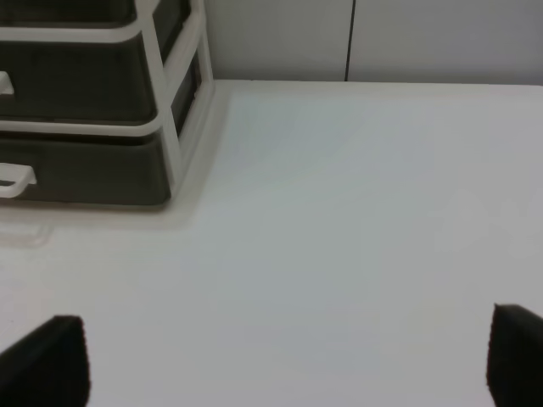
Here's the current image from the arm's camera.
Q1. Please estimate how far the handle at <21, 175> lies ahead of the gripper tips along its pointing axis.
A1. 34.4 centimetres

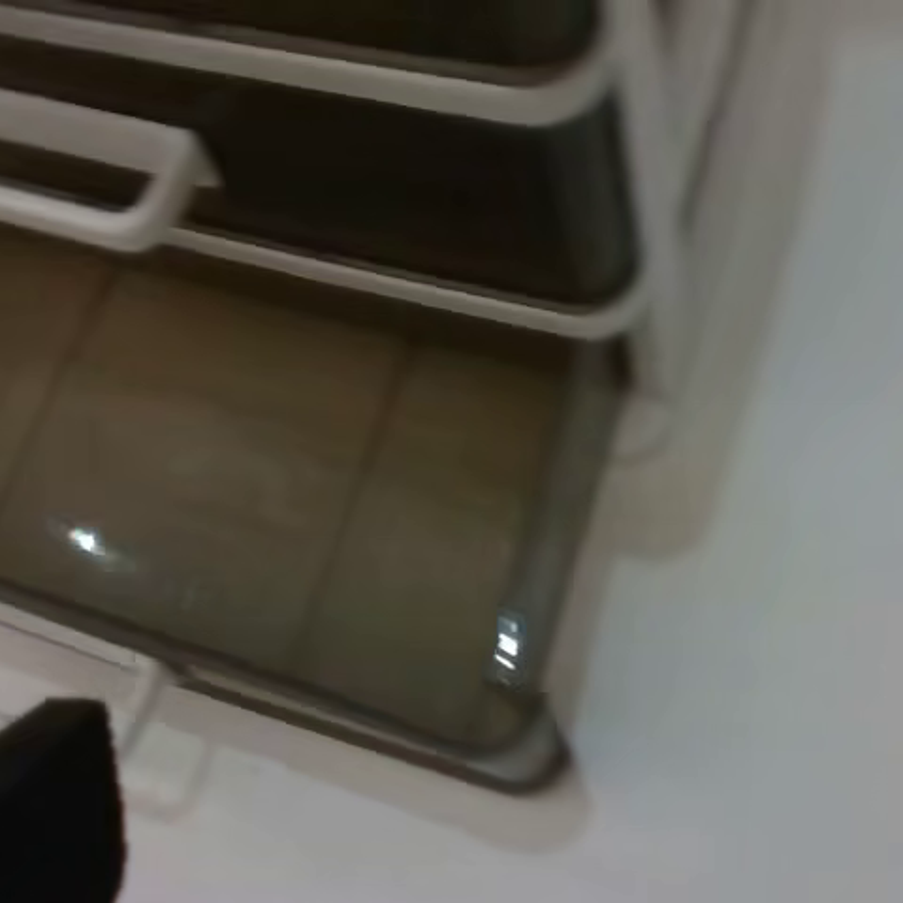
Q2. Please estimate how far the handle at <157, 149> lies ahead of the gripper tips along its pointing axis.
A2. 24.4 centimetres

